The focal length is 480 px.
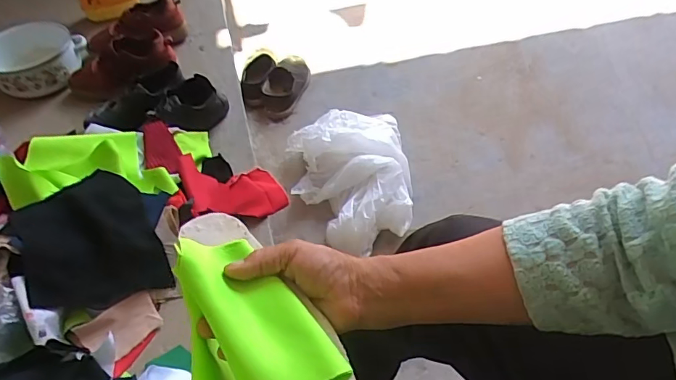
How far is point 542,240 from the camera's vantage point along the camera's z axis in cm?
35.8

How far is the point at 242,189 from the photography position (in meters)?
0.939

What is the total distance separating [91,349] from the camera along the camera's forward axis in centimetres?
70.8

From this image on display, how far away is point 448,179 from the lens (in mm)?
1111

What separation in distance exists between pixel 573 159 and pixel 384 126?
45.8 cm

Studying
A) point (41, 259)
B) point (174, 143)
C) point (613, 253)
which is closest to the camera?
point (613, 253)

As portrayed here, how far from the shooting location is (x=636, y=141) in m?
1.171

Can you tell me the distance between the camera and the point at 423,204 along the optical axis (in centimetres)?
104.8

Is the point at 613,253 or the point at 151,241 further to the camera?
the point at 151,241

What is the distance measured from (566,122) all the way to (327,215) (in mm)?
683

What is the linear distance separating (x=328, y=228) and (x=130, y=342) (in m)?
0.399

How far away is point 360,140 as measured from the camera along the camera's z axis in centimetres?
104.7

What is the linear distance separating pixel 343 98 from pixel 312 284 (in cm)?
107.2

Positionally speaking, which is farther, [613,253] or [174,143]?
[174,143]

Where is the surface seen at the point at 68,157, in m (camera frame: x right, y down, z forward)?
(-0.493, -0.060, 0.876)

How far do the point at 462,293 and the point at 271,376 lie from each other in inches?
6.10

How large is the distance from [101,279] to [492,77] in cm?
116.0

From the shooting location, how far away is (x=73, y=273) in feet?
2.375

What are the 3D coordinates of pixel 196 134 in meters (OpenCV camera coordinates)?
(-0.300, -0.117, 1.014)

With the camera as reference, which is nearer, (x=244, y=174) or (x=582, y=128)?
(x=244, y=174)

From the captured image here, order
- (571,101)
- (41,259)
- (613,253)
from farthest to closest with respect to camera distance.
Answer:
(571,101), (41,259), (613,253)

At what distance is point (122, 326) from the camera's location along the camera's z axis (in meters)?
0.749

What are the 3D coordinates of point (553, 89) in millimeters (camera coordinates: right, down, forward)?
(605, -282, 1343)
